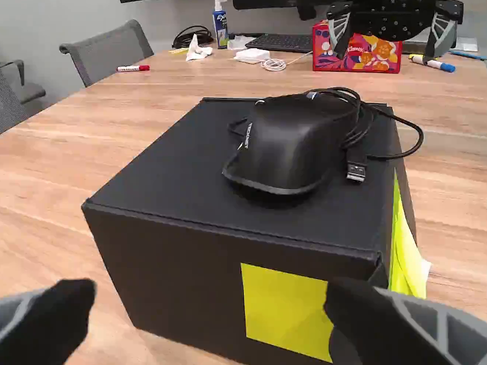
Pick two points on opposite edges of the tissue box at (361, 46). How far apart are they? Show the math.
Actual size ~ 22.3 cm
Edges: (312, 45), (401, 48)
Size in the image = sqrt((401 - 312)**2 + (48 - 45)**2) = 89 px
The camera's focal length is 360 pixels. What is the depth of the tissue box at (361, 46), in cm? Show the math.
Depth = focal length * actual size / size in the image = 360 * 22.3 / 89 = 90.2 cm
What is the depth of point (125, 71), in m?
1.259
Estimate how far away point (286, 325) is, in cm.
24.9
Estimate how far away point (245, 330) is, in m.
0.272
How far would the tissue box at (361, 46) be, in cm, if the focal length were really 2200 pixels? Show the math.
Depth = focal length * actual size / size in the image = 2200 * 22.3 / 89 = 551.2 cm
